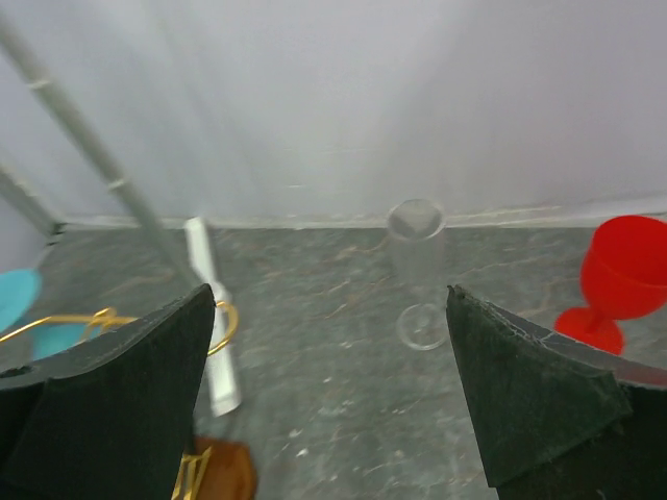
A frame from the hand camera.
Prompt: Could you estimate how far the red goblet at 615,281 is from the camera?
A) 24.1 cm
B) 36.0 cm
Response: B

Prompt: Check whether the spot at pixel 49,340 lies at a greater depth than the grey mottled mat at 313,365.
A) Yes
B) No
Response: B

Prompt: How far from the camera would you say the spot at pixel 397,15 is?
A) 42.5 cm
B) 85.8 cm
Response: A

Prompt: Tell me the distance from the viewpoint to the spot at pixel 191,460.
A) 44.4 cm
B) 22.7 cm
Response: A

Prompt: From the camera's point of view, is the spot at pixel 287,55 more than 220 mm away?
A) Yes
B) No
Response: A

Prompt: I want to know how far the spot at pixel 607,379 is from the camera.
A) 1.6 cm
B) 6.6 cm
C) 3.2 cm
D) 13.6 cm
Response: B

